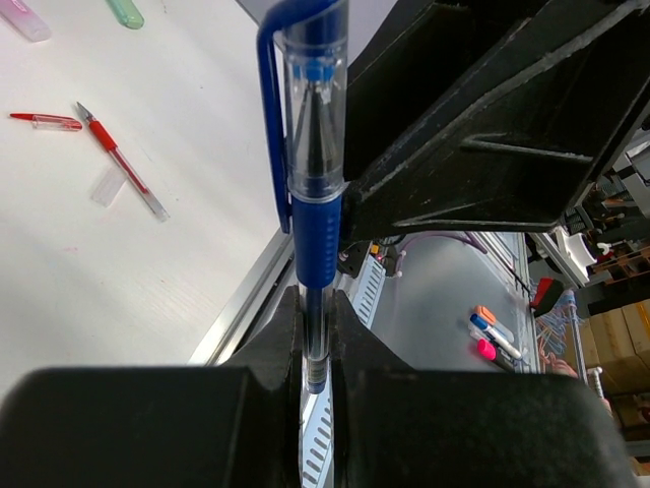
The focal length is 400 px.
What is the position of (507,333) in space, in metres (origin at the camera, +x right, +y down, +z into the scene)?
(0.350, 0.167, 0.763)

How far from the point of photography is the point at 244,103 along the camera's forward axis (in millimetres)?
548

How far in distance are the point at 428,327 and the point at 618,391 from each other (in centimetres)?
60.2

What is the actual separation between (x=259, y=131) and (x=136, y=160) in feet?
0.640

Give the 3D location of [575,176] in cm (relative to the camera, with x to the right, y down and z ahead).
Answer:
(7.5, -2.1, 11.8)

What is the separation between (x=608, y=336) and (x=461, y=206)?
13.347 ft

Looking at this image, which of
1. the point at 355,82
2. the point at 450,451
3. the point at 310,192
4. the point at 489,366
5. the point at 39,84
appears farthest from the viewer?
the point at 489,366

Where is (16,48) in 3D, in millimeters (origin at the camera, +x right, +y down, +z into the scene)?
(-280, -180, 355)

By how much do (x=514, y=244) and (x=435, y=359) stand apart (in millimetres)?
640

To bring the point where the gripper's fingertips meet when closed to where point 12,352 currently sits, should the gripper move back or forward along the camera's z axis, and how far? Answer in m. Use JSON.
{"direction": "forward", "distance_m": 0.111}

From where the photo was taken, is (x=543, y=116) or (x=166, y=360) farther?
(x=166, y=360)

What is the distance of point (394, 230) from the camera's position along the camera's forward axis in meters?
0.099

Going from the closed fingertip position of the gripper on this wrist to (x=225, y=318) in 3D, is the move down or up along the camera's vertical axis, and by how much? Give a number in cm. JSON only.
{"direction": "down", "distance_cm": 4.9}

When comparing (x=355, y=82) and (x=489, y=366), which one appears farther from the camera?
(x=489, y=366)

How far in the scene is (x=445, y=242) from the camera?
787 millimetres

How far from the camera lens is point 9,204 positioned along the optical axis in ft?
0.971

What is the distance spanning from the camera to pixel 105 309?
12.22 inches

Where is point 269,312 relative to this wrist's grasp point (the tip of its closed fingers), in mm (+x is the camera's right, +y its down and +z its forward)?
(-59, 50, 273)

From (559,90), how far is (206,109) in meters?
0.456

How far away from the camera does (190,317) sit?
35.7 centimetres

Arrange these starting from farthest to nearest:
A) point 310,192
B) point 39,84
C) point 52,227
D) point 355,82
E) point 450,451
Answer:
1. point 39,84
2. point 52,227
3. point 355,82
4. point 310,192
5. point 450,451

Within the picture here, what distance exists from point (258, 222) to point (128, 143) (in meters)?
0.158

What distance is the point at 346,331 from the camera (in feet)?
0.322

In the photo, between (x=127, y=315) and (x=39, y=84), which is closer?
(x=127, y=315)

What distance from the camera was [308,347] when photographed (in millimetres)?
122

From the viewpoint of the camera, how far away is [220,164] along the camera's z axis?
46.7 centimetres

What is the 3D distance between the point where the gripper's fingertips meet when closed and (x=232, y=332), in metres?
0.257
